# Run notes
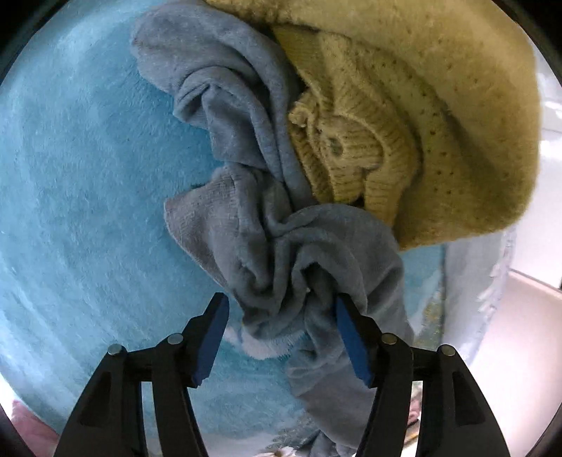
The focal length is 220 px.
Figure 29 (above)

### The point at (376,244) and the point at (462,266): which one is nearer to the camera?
The point at (376,244)

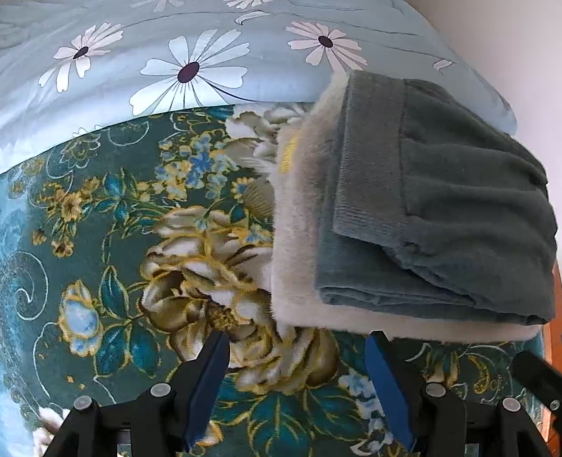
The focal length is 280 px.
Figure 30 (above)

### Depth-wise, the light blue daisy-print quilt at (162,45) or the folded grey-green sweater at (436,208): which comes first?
The folded grey-green sweater

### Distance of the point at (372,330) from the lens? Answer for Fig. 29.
7.8 cm

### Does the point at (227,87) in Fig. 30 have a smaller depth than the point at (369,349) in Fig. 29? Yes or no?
No

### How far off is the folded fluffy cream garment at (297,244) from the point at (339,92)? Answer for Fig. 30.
13.9 cm

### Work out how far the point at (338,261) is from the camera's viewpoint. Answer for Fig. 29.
9.8 cm

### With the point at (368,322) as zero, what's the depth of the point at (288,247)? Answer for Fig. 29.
2.3 cm

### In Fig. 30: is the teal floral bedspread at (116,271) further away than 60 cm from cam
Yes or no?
No

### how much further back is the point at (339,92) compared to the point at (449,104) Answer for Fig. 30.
4.3 cm

